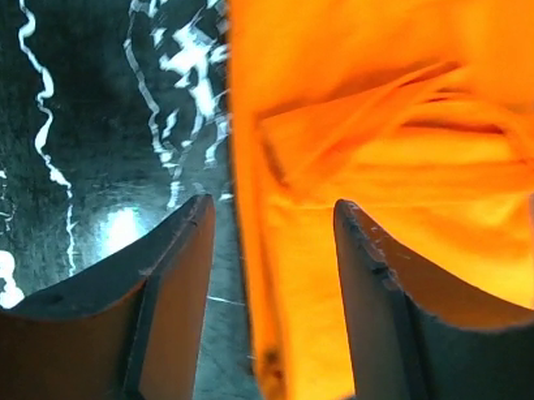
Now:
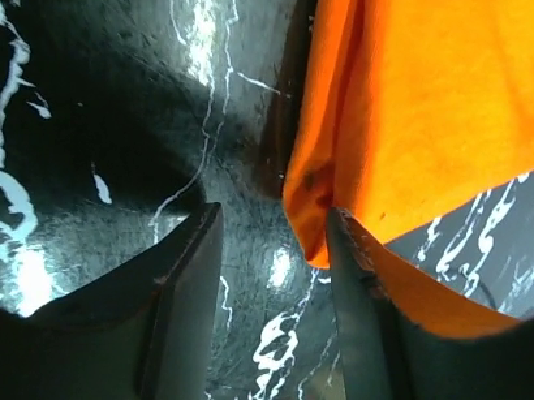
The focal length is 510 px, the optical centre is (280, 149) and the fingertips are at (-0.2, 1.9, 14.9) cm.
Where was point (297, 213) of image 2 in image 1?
[264, 381]
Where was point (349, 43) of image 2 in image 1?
[267, 271]
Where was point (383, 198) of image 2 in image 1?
[310, 369]
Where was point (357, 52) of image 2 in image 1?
[271, 276]
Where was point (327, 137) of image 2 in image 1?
[271, 328]
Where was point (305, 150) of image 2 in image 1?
[260, 337]
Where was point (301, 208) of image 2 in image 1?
[266, 378]
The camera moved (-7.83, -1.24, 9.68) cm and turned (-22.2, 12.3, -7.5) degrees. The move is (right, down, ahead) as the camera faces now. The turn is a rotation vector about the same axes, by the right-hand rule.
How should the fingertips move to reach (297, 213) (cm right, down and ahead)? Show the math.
Same point in image 1: (264, 381)
Lens distortion: small
Without the rotation = (264, 381) rotated by (22.2, -12.3, 7.5) degrees = (141, 162)
Shift in x = 141 - 297 = -156 px
Pixels from centre = 141 - 280 = -139 px
Depth = (focal length · move right - pixels from centre · move ahead) / shift = (510 · (-7.83) - (-139) · 9.68) / (-156) = (-3993.3 - (-1345.52)) / (-156) = -2647.78 / (-156) = 17.0 cm
Right of the camera = (x - centre x) · depth / focal length = (297 - 280) · 17.0 / 510 = 0.6 cm
Down from the camera = (y - centre y) · depth / focal length = (213 - 149) · 17.0 / 510 = 2.1 cm
Offset = (right, down, depth) - fingertips = (0.6, 2.1, 17.0) - (-0.2, 1.9, 14.9) = (0.8, 0.2, 2.1) cm
Between the fingers? maybe
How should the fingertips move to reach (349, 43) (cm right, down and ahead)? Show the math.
Same point in image 1: (267, 271)
Lens distortion: small
Without the rotation = (267, 271) rotated by (22.2, -12.3, 7.5) degrees = (152, 61)
Shift in x = 152 - 349 = -197 px
Pixels from centre = 152 - 280 = -128 px
Depth = (focal length · move right - pixels from centre · move ahead) / shift = (510 · (-7.83) - (-128) · 9.68) / (-197) = (-3993.3 - (-1239.04)) / (-197) = -2754.26 / (-197) = 14.0 cm
Right of the camera = (x - centre x) · depth / focal length = (349 - 280) · 14.0 / 510 = 1.9 cm
Down from the camera = (y - centre y) · depth / focal length = (43 - 149) · 14.0 / 510 = -2.9 cm
Offset = (right, down, depth) - fingertips = (1.9, -2.9, 14.0) - (-0.2, 1.9, 14.9) = (2.1, -4.8, -0.9) cm
Between the fingers? no
